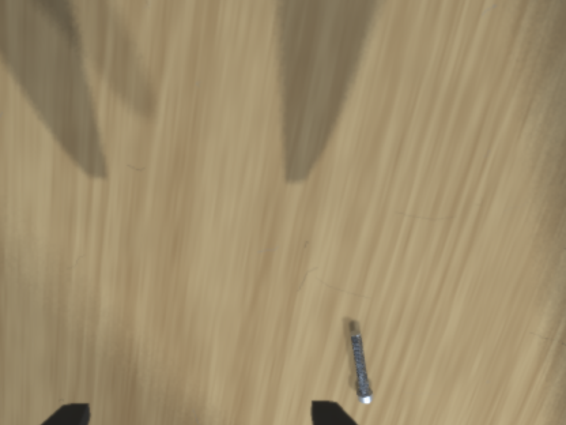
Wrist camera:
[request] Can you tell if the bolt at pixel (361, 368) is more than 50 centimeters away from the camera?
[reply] No.
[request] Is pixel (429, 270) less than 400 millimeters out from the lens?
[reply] Yes.
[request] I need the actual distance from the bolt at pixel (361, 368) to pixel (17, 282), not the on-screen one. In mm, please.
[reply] roughly 131 millimeters
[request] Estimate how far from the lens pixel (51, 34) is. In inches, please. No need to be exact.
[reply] Close to 6 inches.
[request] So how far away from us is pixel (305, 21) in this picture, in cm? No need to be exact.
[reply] I'd estimate 16 centimeters.
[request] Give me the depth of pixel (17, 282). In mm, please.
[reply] Somewhere near 189 millimeters.
